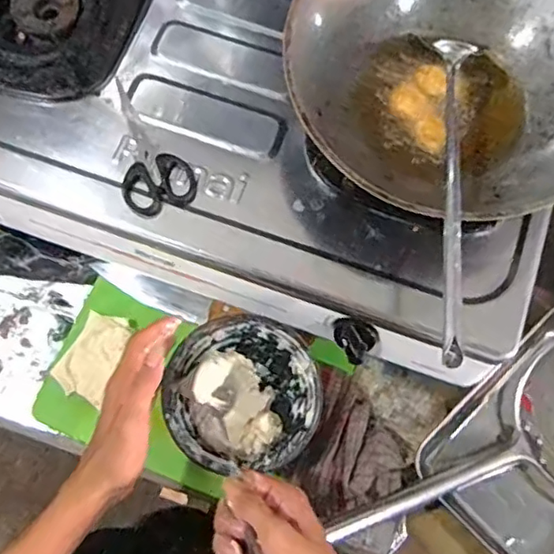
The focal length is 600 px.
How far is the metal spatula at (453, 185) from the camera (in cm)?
47.1
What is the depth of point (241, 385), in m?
0.556
